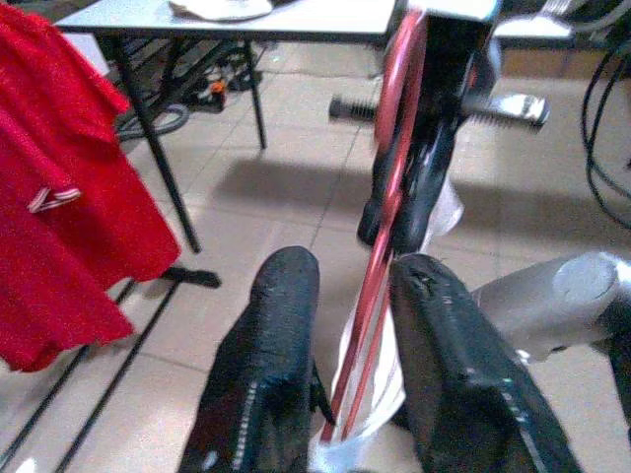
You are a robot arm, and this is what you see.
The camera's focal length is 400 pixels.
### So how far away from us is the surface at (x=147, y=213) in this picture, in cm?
Maybe 92 cm.

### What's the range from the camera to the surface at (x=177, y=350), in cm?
Depth: 101 cm.

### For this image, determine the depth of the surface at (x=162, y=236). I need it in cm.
It's 97 cm away.

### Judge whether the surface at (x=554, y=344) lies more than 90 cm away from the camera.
no

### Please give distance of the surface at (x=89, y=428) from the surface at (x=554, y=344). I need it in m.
approx 0.97 m

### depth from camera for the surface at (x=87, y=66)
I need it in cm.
It's about 69 cm away.

